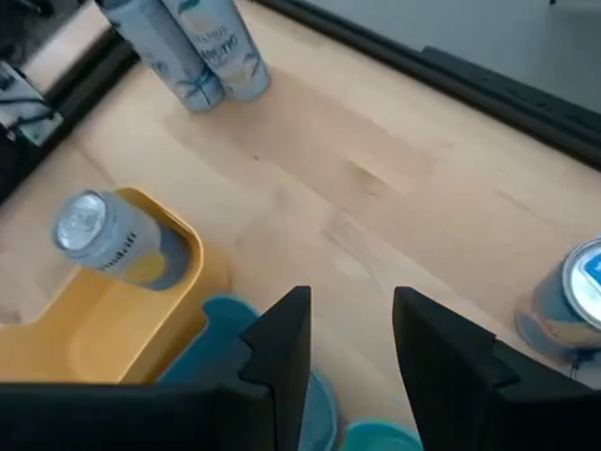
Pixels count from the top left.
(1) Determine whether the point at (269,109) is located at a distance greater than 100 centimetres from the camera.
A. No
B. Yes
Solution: A.
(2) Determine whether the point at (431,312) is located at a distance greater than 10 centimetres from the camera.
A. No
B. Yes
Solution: A.
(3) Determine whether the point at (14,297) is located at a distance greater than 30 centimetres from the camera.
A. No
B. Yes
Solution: B.
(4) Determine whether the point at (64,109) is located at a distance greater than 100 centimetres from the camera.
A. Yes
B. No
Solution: B.
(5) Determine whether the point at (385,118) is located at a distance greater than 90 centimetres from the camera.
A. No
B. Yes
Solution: A.
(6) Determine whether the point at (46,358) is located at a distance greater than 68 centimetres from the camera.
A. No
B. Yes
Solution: A.
